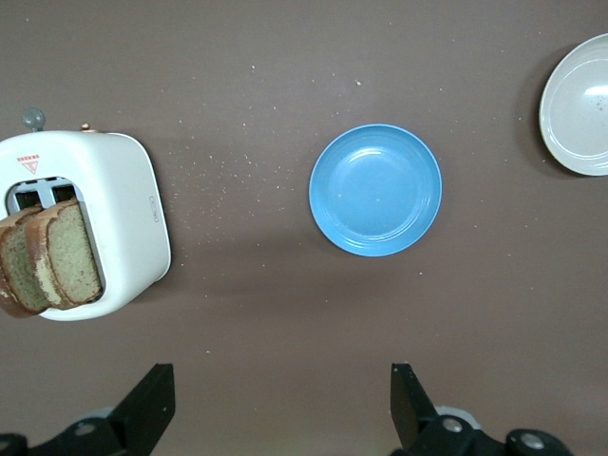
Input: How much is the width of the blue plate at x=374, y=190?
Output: Around 19.9 cm.
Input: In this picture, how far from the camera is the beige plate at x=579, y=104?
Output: Around 53.7 cm.
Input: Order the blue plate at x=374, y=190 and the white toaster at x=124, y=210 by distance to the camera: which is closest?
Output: The white toaster.
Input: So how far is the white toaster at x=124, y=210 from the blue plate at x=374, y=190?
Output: Around 34.9 cm.
